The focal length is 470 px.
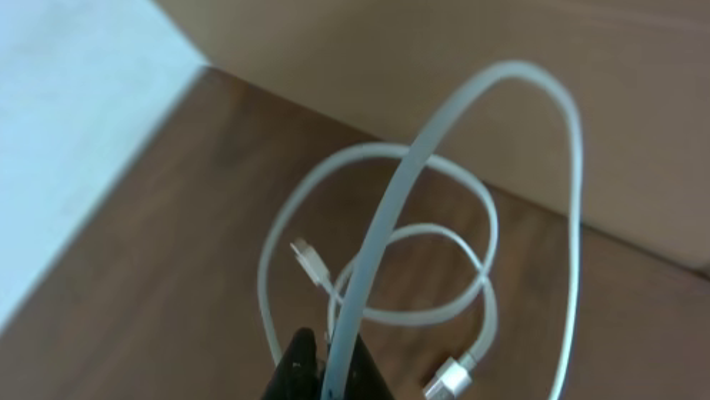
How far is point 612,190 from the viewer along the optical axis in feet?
0.782

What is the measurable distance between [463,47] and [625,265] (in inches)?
6.45

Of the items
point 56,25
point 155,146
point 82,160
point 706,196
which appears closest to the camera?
point 706,196

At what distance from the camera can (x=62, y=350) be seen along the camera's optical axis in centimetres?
35.5

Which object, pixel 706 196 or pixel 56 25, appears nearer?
pixel 706 196

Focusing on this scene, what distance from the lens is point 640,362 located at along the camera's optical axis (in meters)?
0.253

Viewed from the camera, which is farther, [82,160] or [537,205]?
[82,160]

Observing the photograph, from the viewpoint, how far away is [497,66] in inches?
7.41

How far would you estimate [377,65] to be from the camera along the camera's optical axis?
254mm

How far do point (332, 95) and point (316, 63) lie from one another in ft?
0.119

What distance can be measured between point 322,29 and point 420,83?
6.2 centimetres

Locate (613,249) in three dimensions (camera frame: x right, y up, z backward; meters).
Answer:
(0.148, -0.028, -0.279)

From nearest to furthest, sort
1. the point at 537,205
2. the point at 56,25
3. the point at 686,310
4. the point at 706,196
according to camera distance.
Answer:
1. the point at 706,196
2. the point at 686,310
3. the point at 537,205
4. the point at 56,25

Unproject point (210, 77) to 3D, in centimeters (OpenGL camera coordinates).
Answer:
(-14.0, 11.8, -43.9)

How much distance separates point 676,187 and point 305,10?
0.192 meters

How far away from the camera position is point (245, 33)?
1.055 feet

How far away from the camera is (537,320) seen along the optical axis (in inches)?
10.78

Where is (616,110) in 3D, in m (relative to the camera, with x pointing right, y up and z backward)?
(0.099, 0.034, -0.186)

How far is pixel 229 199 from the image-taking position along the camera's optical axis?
0.373 metres

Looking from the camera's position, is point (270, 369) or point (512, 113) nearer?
point (512, 113)

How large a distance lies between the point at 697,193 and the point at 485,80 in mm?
99

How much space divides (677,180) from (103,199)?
0.423 m

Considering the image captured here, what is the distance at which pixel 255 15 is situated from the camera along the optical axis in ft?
0.939
